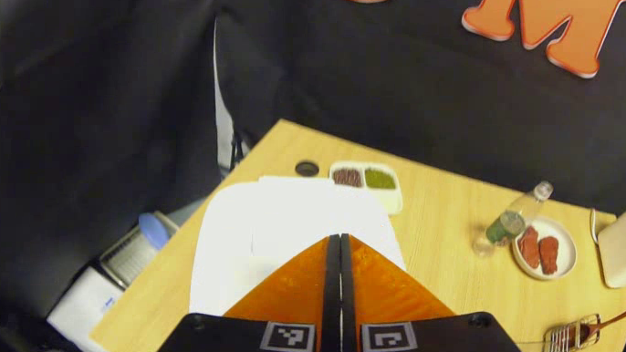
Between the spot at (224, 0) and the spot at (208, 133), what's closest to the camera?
the spot at (224, 0)

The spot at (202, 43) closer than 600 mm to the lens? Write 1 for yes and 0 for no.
0

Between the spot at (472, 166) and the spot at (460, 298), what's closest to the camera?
the spot at (460, 298)

